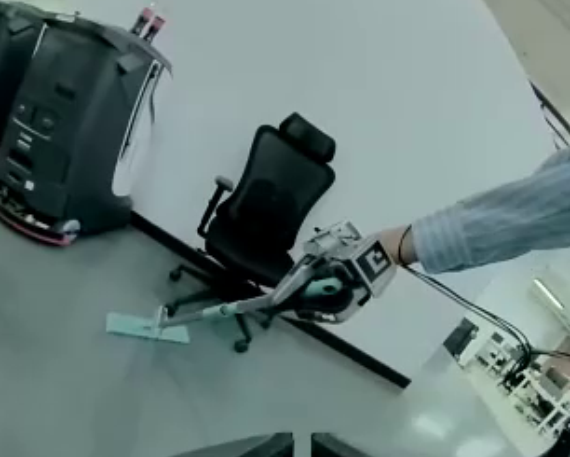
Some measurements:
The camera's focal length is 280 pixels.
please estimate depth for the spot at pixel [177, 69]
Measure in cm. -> 174.7 cm.
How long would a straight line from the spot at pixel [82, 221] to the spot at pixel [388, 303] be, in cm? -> Around 196.2 cm, point to point.
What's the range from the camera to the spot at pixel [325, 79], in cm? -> Estimated at 169.3 cm.
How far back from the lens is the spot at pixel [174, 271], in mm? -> I'd say 1605 mm.
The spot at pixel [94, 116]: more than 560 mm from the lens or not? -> yep
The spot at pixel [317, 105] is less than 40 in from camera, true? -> nope
